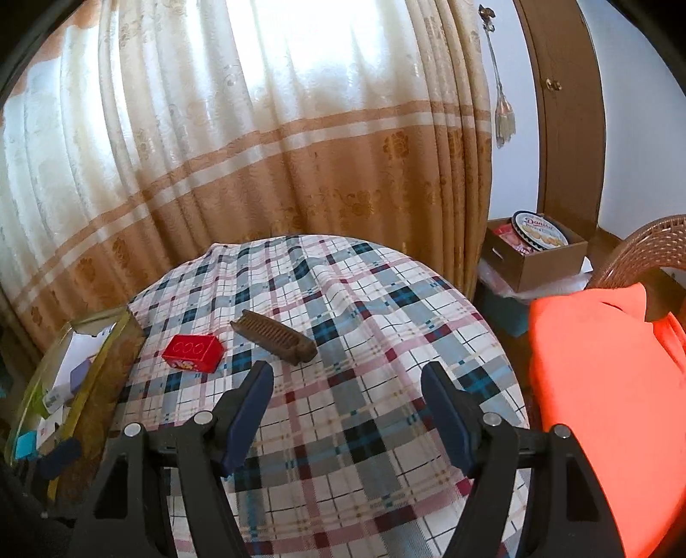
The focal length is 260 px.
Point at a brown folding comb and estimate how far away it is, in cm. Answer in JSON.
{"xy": [270, 334], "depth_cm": 22.5}
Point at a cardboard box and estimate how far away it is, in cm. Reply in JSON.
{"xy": [527, 272], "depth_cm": 67.4}
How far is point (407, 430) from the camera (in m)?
0.14
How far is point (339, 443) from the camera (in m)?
0.14
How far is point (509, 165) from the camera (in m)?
0.80
